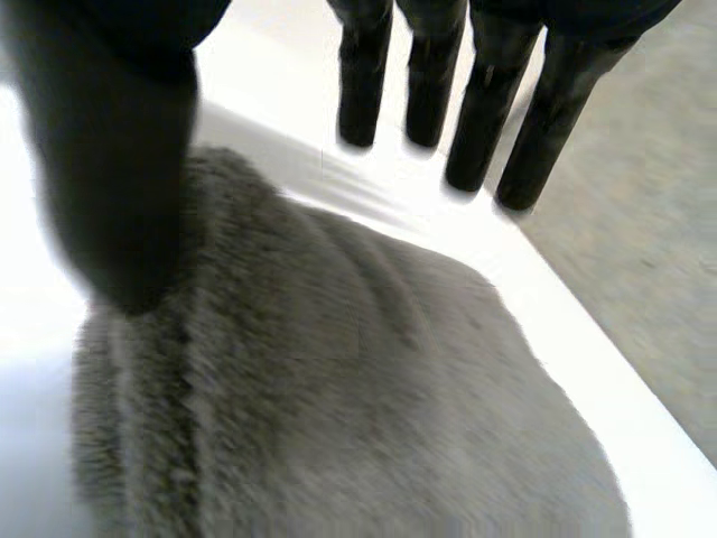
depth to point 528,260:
0.65 m
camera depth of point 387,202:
0.50 m
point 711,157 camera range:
0.55 m
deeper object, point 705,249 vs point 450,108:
Point 450,108
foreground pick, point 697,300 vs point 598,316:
Point 697,300
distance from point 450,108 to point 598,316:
0.40 m
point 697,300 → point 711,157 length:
0.18 m
